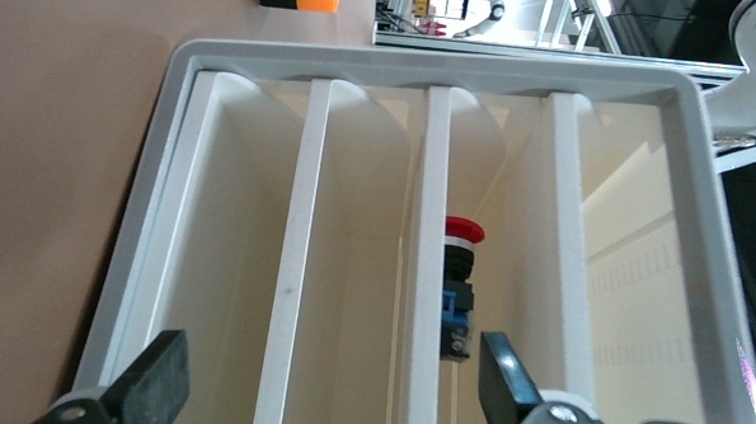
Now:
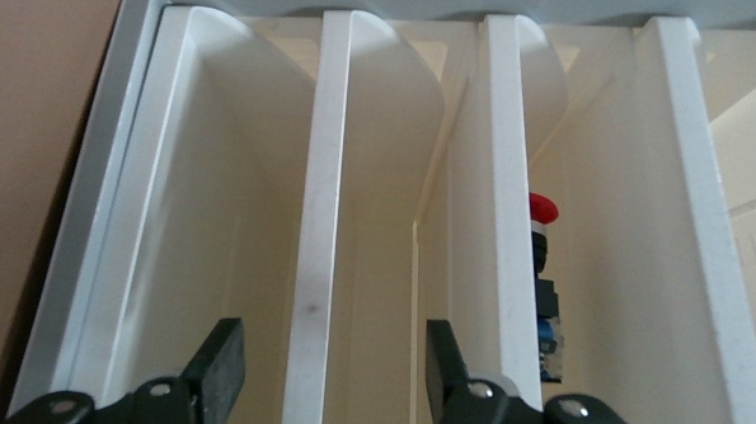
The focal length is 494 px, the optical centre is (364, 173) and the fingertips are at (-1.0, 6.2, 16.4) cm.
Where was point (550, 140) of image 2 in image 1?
[498, 176]
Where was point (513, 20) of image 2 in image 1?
[449, 92]
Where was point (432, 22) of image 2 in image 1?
[393, 88]
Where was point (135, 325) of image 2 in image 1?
[162, 320]
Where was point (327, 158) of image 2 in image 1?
[306, 186]
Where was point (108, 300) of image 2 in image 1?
[144, 306]
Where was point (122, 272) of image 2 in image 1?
[154, 286]
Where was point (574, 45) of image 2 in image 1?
[504, 107]
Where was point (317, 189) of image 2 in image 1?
[297, 211]
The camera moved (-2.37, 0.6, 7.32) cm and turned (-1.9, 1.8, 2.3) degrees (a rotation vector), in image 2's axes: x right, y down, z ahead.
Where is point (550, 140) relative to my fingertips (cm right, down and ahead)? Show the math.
Match in image 1: (498, 176)
Lens distortion: small
With the camera's turn undone = (498, 176) rotated by (1.9, -1.8, -2.3) degrees = (481, 155)
Disparity in x = 481 - 550 = -69 px
Pixels from centre = 481 - 364 = 117 px
Depth = (focal length * move right - pixels from centre * move ahead) / disparity = (494 * (-2.37) - 117 * 7.32) / (-69) = (-1170.78 - 856.44) / (-69) = -2027.22 / (-69) = 29.4 cm
Right of the camera = (x - centre x) * depth / focal length = (550 - 364) * 29.4 / 494 = 11.1 cm
Down from the camera = (y - centre y) * depth / focal length = (140 - 173) * 29.4 / 494 = -2.0 cm
From the fingertips = (right, down, depth) - fingertips = (11.1, -2.0, 29.4) - (-1.0, 6.2, 16.4) = (12.1, -8.2, 13.0) cm
Would the fingertips close on that exact spot? no
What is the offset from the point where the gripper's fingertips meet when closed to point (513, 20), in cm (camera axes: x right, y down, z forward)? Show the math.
Match in image 1: (449, 92)
Lens distortion: small
With the camera's turn undone = (449, 92) rotated by (1.9, -1.8, -2.3) degrees = (430, 72)
Disparity in x = 430 - 513 = -83 px
Pixels from centre = 430 - 364 = 66 px
Depth = (focal length * move right - pixels from centre * move ahead) / disparity = (494 * (-2.37) - 66 * 7.32) / (-83) = (-1170.78 - 483.12) / (-83) = -1653.9 / (-83) = 19.9 cm
Right of the camera = (x - centre x) * depth / focal length = (513 - 364) * 19.9 / 494 = 6.0 cm
Down from the camera = (y - centre y) * depth / focal length = (20 - 173) * 19.9 / 494 = -6.2 cm
From the fingertips = (right, down, depth) - fingertips = (6.0, -6.2, 19.9) - (-1.0, 6.2, 16.4) = (7.0, -12.4, 3.5) cm
Would the fingertips close on that exact spot? no
